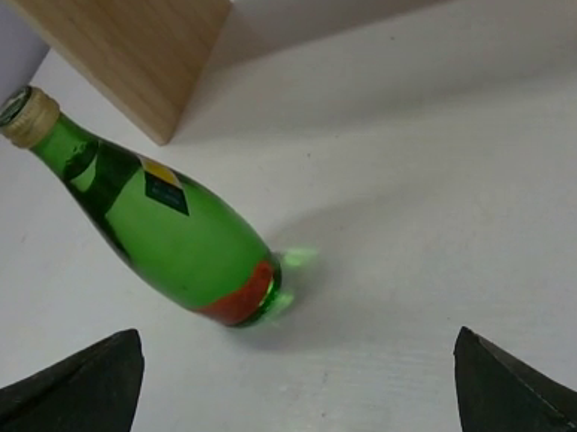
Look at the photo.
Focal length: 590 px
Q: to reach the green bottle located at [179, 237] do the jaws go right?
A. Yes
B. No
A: B
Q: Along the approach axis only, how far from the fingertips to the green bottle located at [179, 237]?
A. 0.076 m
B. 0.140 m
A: B
